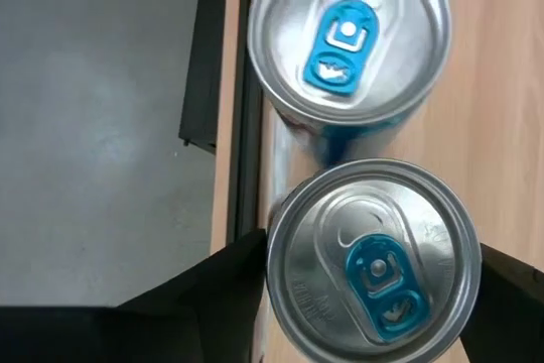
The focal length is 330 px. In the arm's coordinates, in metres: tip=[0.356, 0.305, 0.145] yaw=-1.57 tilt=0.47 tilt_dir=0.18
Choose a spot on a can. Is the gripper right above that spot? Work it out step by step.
Can: pixel (350, 54)
Spot straight below the gripper: (346, 242)
Error right in the image ≈ 0.002 m
Error up in the image ≈ 0.048 m
Image right, in the arm's axes = (cos(yaw), sin(yaw)) = (cos(-1.57), sin(-1.57)) = (0.001, -1.000)
Image up, in the arm's axes = (-sin(yaw), cos(yaw)) = (1.000, 0.001)
Move = error right · image right + error up · image up = 0.002 · (0.001, -1.000) + 0.048 · (1.000, 0.001) = (0.048, -0.002) m
Goal = tip + move = (0.356, 0.305) + (0.048, -0.002) = (0.404, 0.303) m
Distance to move = √(0.048² + (-0.002)²) = 0.048 m
Lined up (within 0.02 m)? 0.048 ≥ 0.02, so no
